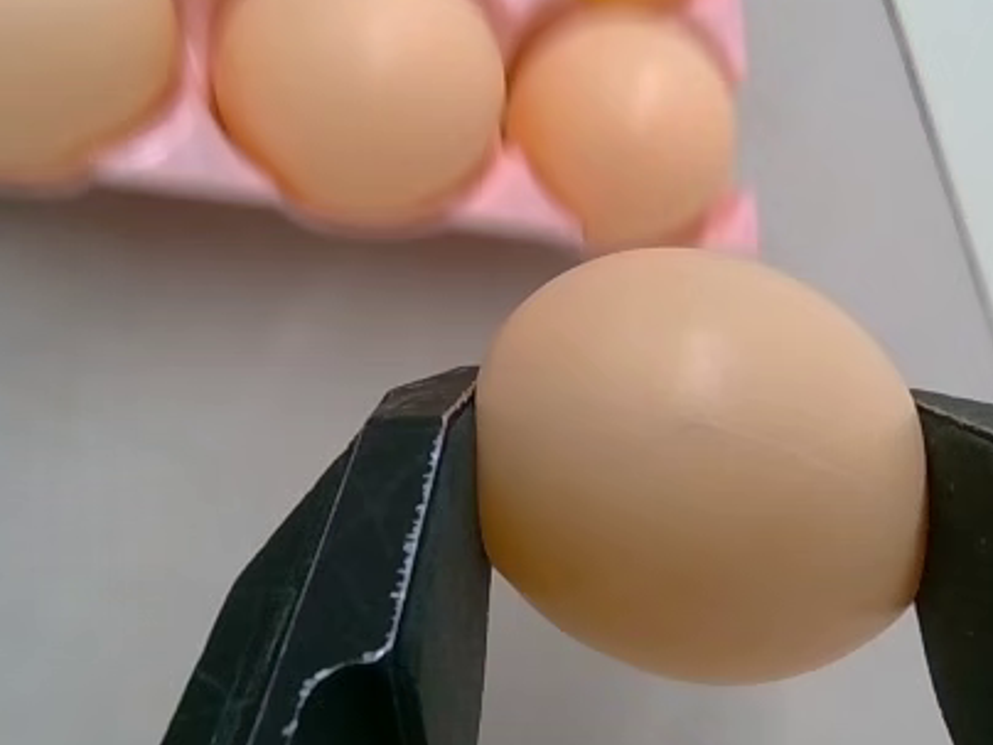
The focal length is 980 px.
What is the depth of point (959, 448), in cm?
8.3
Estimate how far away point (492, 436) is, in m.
0.087
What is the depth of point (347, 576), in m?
0.065
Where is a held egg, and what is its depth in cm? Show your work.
Position in the image: (701, 463)
Edge pixels: (480, 465), (925, 465)
Span in the image = 925 - 480 = 445 px
Physical span: about 4.0 cm
Distance = focal length * physical span / span in the image = 980 * 4.0 / 445 = 8.8 cm
